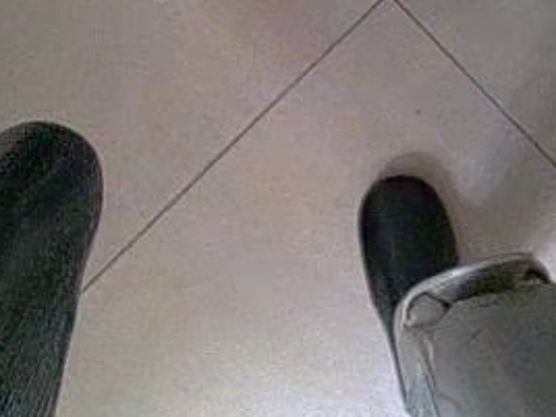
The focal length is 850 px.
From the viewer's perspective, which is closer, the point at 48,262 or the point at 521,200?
the point at 48,262

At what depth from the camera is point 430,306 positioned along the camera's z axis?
0.810ft

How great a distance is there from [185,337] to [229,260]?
68 millimetres

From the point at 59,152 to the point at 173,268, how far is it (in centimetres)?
56.7

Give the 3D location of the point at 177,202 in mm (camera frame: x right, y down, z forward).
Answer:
(-76, -6, 651)

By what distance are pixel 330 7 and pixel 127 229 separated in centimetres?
22.9

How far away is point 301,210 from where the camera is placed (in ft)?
2.10

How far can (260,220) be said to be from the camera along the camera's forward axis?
64.5cm

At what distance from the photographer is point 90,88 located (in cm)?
65.0

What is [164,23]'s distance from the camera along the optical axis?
2.094 feet

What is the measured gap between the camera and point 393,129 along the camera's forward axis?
2.061 feet

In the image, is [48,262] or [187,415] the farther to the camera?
[187,415]

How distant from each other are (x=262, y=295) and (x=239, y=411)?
9.1 cm

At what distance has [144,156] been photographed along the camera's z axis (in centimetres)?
65.1

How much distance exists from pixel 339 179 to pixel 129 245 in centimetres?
16.9

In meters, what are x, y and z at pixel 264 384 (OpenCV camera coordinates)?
(-0.010, 0.133, 0.654)

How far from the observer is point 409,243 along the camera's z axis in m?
0.61

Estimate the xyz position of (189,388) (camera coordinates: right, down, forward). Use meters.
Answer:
(-0.067, 0.137, 0.662)

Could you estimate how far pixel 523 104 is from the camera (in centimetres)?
61.6

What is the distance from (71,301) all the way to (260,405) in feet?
1.89

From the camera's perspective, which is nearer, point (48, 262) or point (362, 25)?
point (48, 262)
